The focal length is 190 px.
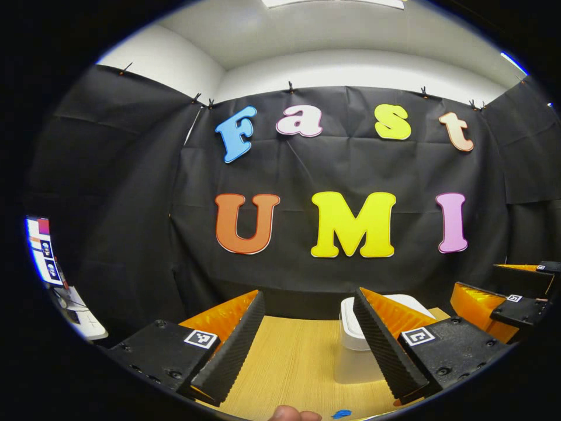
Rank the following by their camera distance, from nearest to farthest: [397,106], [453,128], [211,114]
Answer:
[453,128] → [397,106] → [211,114]

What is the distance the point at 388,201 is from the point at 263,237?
1.751 ft

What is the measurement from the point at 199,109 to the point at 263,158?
0.734 metres

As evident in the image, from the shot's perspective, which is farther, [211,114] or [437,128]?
[211,114]

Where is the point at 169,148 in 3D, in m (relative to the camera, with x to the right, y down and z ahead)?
(-0.614, -0.375, 0.833)

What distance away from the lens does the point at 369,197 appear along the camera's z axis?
67.4 cm

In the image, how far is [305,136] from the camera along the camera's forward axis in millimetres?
806

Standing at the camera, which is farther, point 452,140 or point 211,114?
point 211,114

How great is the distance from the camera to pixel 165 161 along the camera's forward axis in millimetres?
806

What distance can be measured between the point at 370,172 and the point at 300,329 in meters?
0.759

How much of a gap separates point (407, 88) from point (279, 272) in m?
1.446

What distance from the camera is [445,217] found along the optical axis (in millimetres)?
573

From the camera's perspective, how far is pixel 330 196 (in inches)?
28.07

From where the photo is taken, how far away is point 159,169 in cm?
77.7

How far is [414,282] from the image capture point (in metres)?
0.580

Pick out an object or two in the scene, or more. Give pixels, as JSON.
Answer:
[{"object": "desktop", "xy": [290, 365]}]

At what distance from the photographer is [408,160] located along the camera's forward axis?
2.196 ft

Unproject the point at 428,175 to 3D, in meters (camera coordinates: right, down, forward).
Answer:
(0.651, -0.190, 0.633)
